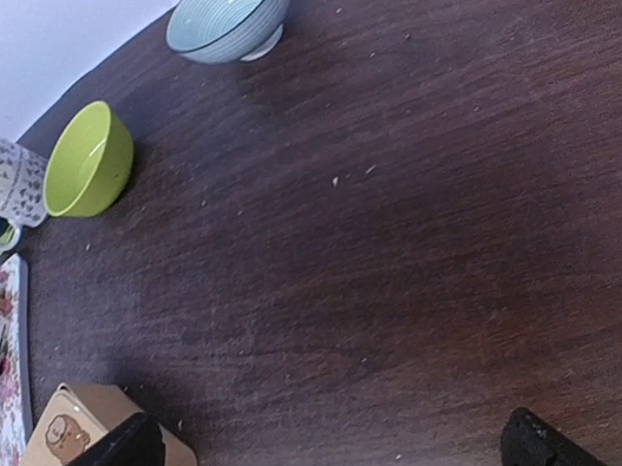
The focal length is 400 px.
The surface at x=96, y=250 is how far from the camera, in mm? 345 mm.
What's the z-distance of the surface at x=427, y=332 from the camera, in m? Roughly 0.191 m.
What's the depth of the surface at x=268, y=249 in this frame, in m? The camera is 0.251 m from the surface at x=268, y=249.
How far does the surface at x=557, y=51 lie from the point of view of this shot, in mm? That's 194 mm.
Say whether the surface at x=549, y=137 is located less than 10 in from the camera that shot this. yes
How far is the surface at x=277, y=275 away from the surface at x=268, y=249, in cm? Roughly 1.9 cm in a straight line.
